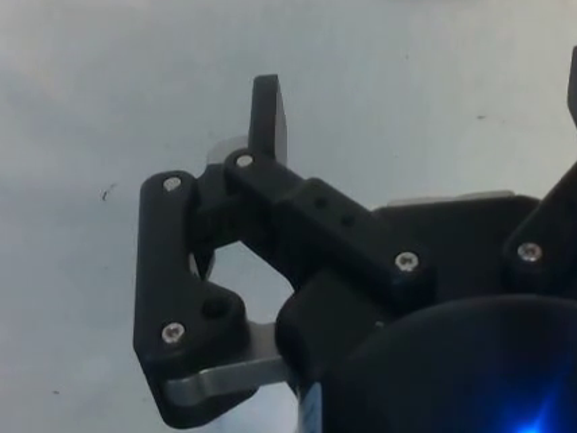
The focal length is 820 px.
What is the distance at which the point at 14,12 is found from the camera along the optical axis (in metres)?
0.423

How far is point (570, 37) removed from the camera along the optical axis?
42.5cm

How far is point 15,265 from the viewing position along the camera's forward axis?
1.790 feet

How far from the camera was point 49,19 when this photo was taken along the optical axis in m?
0.425

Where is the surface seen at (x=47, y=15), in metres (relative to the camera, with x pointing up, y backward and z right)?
(0.102, -0.424, -0.122)

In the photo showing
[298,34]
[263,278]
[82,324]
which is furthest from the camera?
[82,324]

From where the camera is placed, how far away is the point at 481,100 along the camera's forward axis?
45.2 centimetres

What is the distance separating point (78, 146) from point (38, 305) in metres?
0.147

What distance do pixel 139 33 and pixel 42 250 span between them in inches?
7.00

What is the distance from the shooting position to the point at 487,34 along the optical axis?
16.74 inches

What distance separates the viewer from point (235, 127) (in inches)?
18.42

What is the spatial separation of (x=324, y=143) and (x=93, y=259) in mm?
176

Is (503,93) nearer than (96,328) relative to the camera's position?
Yes

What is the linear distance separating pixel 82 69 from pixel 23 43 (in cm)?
3.2

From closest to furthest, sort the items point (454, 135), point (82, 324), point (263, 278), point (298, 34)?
1. point (298, 34)
2. point (454, 135)
3. point (263, 278)
4. point (82, 324)

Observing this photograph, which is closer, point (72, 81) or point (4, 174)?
point (72, 81)

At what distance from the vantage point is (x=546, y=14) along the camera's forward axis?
417 mm

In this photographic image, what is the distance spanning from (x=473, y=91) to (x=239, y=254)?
18.5 centimetres

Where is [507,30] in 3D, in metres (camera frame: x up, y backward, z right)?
(0.097, -0.423, 0.115)

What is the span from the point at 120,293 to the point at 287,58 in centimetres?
21.8

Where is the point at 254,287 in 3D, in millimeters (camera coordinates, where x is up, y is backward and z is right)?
(-48, -556, -23)

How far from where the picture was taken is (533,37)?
1.395ft

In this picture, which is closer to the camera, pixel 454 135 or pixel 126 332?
pixel 454 135
